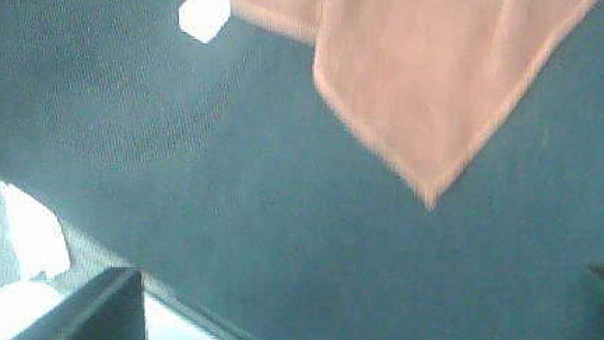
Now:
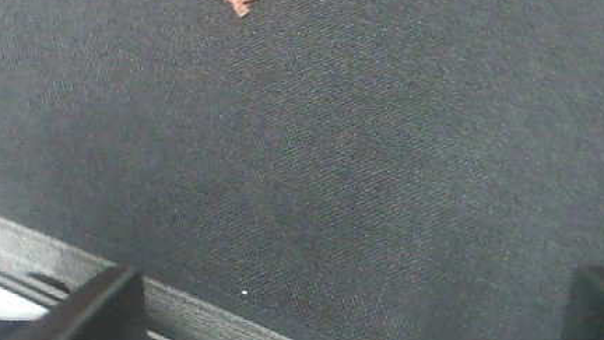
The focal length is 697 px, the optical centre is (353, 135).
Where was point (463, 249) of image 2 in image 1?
out of view
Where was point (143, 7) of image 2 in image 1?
[355, 187]
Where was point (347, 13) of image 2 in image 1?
[515, 210]
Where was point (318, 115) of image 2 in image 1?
[485, 292]
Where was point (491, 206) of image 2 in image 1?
out of view
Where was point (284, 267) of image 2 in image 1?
out of view
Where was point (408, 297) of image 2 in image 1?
out of view
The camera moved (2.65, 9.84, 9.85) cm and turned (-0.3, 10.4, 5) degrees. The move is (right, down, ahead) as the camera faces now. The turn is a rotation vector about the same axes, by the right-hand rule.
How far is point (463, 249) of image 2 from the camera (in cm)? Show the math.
Same point in image 1: out of view, so can't triangulate
Estimated depth ≈ 31.8 cm
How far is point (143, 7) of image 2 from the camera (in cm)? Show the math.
Same point in image 1: (355, 187)
Lens distortion: small
Corrected for the turn = (355, 187) rotated by (0.3, -10.4, -5) degrees = (232, 189)
Parallax in y = 189 − 7 = 182 px
Pixels from centre = 189 − 135 = 54 px
Depth = (focal length × move down − pixels from centre × move ahead) / parallax = (697 × 9.84 − 54 × 9.85) / 182 = (6858.48 − 531.9) / 182 = 6326.58 / 182 = 34.8 cm
